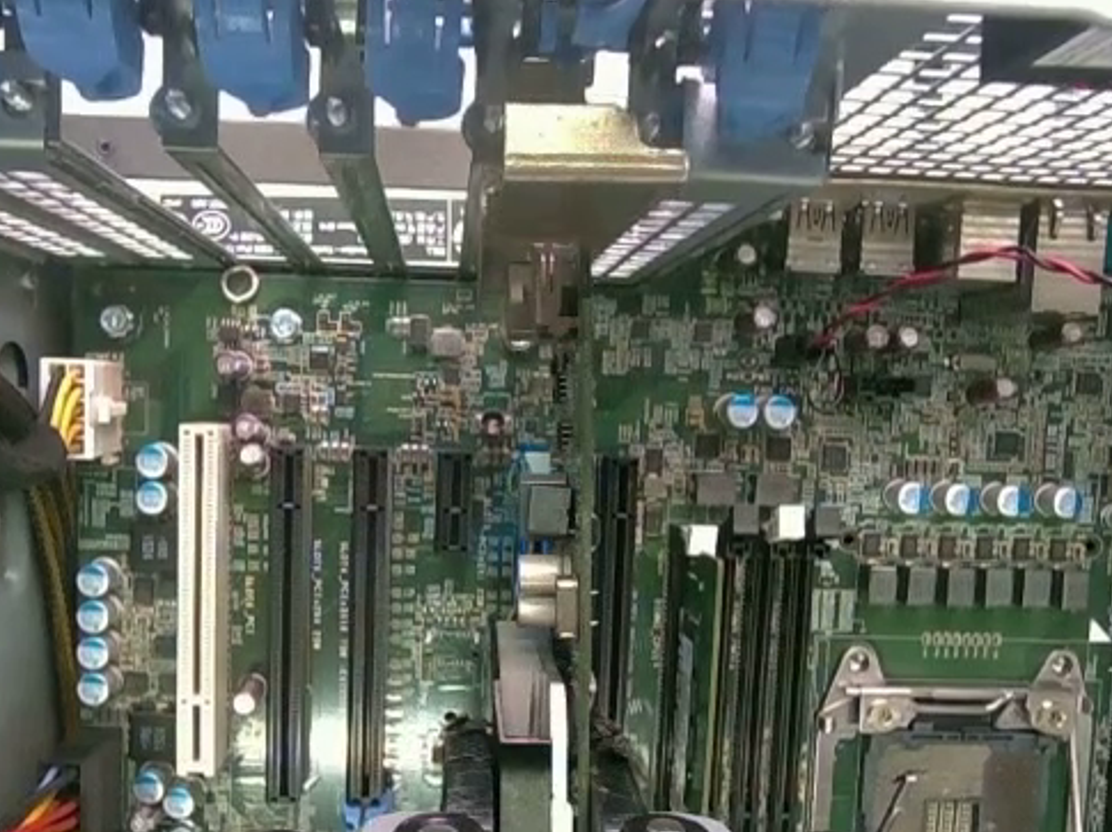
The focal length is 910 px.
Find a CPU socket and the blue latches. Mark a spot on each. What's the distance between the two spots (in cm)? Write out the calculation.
CPU socket: at (954, 773), depth ≈ 23.9 cm
Blue latches: at (416, 28), depth ≈ 10.3 cm
Difference across the image ≈ 18.7 cm
Depth difference = 23.9 - 10.3 = 13.6 cm
Straight-line distance = sqrt(difference across the image^2 + depth difference^2) = sqrt(18.7^2 + 13.6^2) = 23.1 cm
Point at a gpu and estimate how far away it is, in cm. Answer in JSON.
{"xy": [530, 750], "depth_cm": 13.7}
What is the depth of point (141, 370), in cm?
22.4
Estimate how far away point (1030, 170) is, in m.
0.184
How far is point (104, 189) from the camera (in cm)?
14.4
